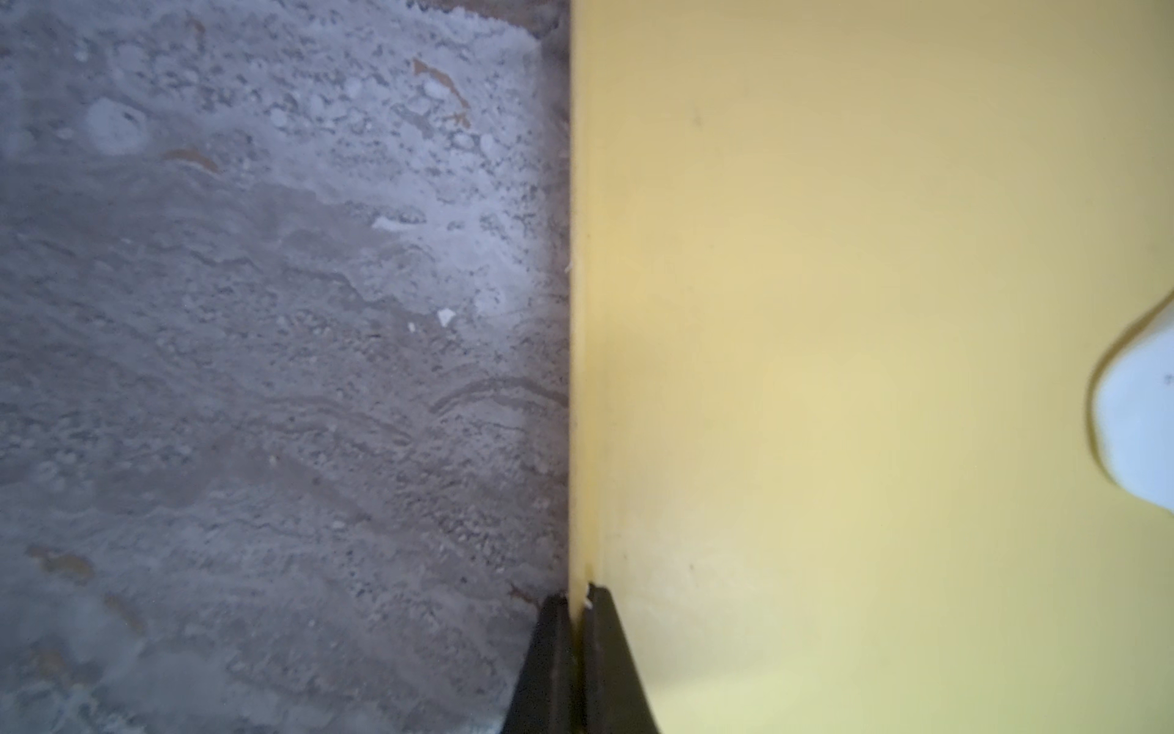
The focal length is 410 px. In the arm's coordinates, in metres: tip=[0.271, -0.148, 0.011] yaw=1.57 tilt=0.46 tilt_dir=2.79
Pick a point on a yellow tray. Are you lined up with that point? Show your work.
Yellow tray: at (856, 285)
Spot straight below the gripper: (574, 601)
Error right in the picture ~ 0.065 m
Error up in the picture ~ 0.070 m
Picture right, in the arm's axes = (cos(yaw), sin(yaw)) = (cos(1.57), sin(1.57)) = (0.001, 1.000)
Picture up, in the arm's axes = (-sin(yaw), cos(yaw)) = (-1.000, 0.001)
Move = error right * picture right + error up * picture up = 0.065 * (0.001, 1.000) + 0.070 * (-1.000, 0.001) = (-0.070, 0.065) m
New position = tip + move = (0.271, -0.148) + (-0.070, 0.065) = (0.201, -0.083) m
Length of the move = sqrt((-0.070)**2 + 0.065**2) = 0.096 m
Lined up (within 0.02 m)? 0.096 >= 0.02, so no
